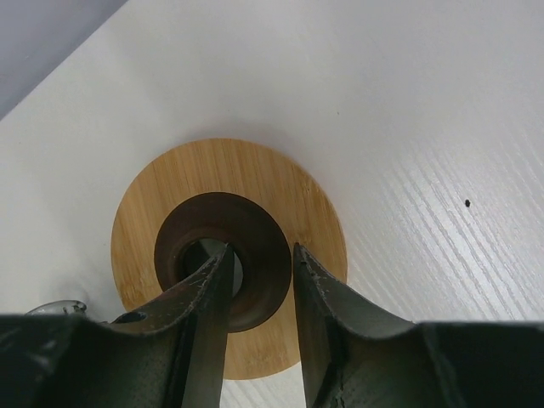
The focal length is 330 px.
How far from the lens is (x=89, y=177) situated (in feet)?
0.60

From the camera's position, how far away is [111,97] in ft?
0.57

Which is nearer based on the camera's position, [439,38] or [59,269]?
[439,38]

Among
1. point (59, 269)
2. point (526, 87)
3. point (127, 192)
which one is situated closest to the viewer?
point (526, 87)

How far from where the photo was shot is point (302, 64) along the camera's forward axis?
0.504 feet

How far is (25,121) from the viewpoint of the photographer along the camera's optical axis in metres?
0.19

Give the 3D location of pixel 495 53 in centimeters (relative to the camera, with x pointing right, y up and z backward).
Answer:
(9.3, 6.4, -13.7)

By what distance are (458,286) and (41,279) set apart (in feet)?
0.75

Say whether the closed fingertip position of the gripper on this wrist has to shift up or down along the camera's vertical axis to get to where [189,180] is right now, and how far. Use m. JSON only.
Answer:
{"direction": "up", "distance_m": 0.033}

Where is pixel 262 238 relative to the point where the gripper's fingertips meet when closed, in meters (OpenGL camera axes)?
(-0.001, 0.006, -0.003)

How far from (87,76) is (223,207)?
4.19 inches

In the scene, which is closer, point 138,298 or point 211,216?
point 211,216

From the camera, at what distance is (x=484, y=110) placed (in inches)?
5.53

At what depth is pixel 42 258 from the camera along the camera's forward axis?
19.6 cm

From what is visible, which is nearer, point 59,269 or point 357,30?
point 357,30

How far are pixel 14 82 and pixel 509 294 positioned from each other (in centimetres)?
27.6

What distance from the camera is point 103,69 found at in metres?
0.17

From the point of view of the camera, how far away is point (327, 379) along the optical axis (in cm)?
6.0

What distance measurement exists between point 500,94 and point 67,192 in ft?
0.72

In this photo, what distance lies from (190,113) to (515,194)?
0.503 feet

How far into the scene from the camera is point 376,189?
0.15 m

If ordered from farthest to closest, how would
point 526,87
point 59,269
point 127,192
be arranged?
point 59,269 → point 127,192 → point 526,87

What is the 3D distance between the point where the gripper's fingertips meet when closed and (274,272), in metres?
0.01

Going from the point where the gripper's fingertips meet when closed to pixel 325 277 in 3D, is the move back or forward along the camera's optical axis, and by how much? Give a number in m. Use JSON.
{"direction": "back", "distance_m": 0.045}

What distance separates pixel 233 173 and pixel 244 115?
30mm

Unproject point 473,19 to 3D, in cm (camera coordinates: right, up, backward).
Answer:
(8.4, 7.8, -13.8)

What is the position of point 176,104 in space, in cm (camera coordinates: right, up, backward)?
(-4.8, 5.2, -16.8)
